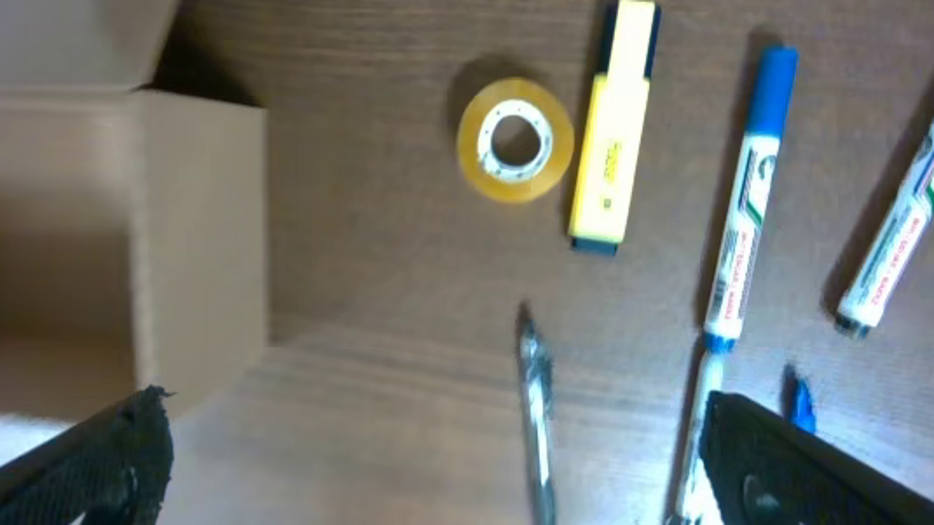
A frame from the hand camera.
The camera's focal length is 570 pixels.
The yellow highlighter is the target. How far do I shift sideways and vertically to align (centimeters)?
right by 7.9 centimetres, up by 1.4 centimetres
Where's the blue pen at 767,117 relative to you, gripper frame, all three ways (centimeters)?
right by 14.3 centimetres, up by 0.6 centimetres, forward by 17.4 centimetres
distance from camera to the yellow highlighter (centimeters)?
25.8 centimetres
